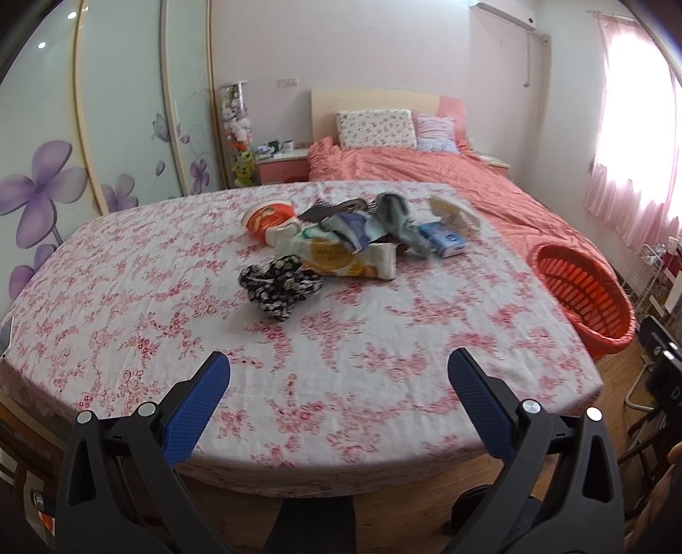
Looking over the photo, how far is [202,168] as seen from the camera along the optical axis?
176.9cm

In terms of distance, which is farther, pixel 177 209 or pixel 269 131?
pixel 269 131

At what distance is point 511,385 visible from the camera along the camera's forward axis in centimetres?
20.1

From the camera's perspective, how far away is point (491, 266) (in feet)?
1.141

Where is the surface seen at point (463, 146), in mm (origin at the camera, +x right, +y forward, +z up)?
(1196, 2112, 1278)

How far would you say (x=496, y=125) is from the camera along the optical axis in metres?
2.160

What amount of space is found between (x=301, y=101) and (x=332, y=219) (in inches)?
89.85

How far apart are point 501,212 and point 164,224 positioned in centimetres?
138.9

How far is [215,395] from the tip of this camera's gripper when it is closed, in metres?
0.065

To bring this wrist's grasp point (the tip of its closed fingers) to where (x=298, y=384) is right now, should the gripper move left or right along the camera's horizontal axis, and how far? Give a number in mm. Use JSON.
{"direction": "left", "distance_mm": 36}

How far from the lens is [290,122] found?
2067 mm

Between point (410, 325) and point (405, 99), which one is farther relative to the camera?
point (405, 99)

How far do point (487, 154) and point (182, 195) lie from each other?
2997mm

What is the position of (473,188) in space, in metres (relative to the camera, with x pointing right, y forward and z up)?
(0.809, 1.378, 0.543)

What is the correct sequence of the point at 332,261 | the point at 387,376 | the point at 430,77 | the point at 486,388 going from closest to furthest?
the point at 486,388 → the point at 387,376 → the point at 332,261 → the point at 430,77

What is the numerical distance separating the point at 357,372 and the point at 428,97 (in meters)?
2.603

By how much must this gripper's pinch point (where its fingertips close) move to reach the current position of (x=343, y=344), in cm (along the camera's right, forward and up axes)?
(0.4, 12.0, -3.0)

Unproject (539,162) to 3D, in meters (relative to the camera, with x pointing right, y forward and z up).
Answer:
(2.390, 2.234, 1.391)

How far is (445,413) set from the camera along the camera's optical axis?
19.0 cm

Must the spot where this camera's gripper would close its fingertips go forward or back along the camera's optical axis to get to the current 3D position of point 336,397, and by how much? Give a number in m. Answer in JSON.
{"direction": "forward", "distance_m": 0.077}

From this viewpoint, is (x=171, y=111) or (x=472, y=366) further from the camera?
(x=171, y=111)

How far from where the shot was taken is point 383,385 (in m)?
0.215

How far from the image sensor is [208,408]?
0.280ft

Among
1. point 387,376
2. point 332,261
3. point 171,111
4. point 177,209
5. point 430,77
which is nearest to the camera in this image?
point 387,376

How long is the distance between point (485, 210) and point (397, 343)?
1184 millimetres

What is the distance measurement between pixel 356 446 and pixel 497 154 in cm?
324.2

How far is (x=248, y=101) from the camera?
73.76 inches
